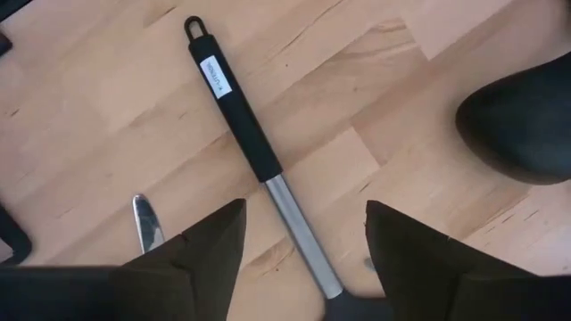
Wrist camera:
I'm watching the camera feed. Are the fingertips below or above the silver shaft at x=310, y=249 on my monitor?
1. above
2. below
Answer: 1
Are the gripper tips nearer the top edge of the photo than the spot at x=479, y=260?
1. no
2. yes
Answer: 2
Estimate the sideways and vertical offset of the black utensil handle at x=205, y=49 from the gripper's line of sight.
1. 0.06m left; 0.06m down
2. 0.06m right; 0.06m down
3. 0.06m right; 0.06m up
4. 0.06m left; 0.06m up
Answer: 4
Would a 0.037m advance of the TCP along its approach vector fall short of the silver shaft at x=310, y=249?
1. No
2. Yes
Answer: 2
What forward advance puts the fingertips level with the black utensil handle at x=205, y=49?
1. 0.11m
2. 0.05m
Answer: 1
